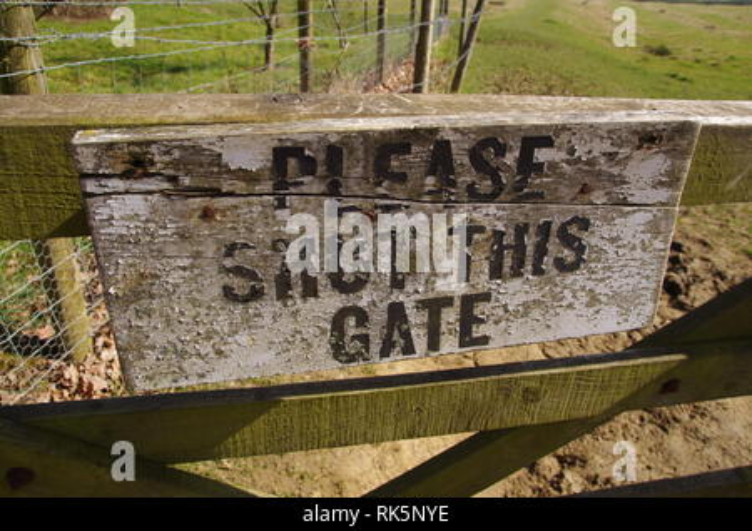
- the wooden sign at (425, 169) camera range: 59.1 cm
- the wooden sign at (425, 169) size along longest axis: 42.0 cm
